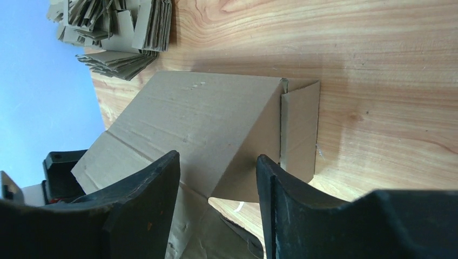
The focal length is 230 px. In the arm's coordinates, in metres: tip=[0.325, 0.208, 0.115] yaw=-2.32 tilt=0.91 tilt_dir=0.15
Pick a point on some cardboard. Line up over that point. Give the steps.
Cardboard: pixel (215, 116)
Spot straight below the gripper: (217, 156)
Offset right in the picture ≈ -0.019 m
Offset up in the picture ≈ 0.019 m
Picture right, in the arm's axes = (cos(yaw), sin(yaw)) = (cos(-2.32), sin(-2.32)) = (-0.681, -0.732)
Picture up, in the arm's axes = (-sin(yaw), cos(yaw)) = (0.732, -0.681)
Move = offset right × picture right + offset up × picture up = -0.019 × (-0.681, -0.732) + 0.019 × (0.732, -0.681) = (0.027, 0.001) m
Goal = tip + move = (0.325, 0.208) + (0.027, 0.001) = (0.352, 0.209) m
Distance to move = √(0.027² + 0.001²) = 0.027 m
Already lined up (within 0.02 m)? 0.027 ≥ 0.02, so no
